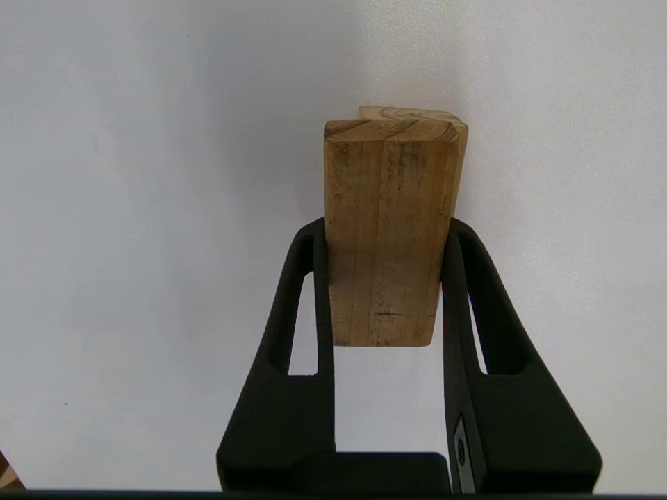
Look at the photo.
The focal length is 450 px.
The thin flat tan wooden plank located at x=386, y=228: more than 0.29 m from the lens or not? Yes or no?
No

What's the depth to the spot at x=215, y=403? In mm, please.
230 mm

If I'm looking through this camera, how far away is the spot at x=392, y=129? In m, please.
0.118 m

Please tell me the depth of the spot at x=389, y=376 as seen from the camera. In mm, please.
224 mm

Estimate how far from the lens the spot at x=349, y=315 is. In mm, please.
143 mm

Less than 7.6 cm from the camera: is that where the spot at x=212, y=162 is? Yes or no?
No

